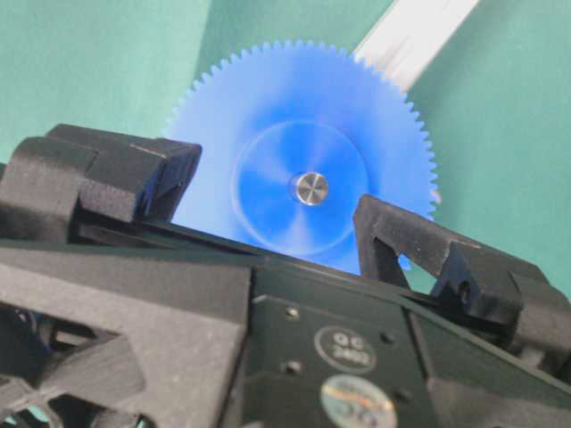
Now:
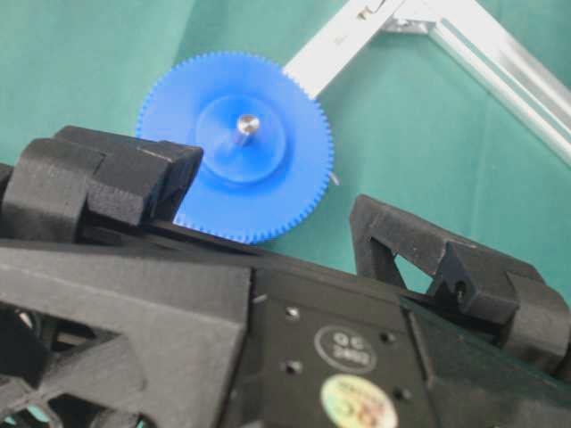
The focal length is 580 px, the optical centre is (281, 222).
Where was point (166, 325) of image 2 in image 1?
moved
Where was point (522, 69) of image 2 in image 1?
out of view
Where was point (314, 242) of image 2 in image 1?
hidden
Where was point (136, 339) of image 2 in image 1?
moved
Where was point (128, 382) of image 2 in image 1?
moved
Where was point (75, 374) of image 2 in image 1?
moved
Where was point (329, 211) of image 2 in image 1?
hidden
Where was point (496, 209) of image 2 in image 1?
out of view
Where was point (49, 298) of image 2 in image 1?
moved
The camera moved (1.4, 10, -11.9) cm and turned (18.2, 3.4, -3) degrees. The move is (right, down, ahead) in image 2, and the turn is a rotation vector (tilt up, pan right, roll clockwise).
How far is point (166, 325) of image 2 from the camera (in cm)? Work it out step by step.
Same point in image 1: it moved, so can't triangulate
Depth ~ 9.0 cm
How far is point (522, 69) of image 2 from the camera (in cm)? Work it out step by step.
Same point in image 1: out of view, so can't triangulate
Depth ~ 41.2 cm
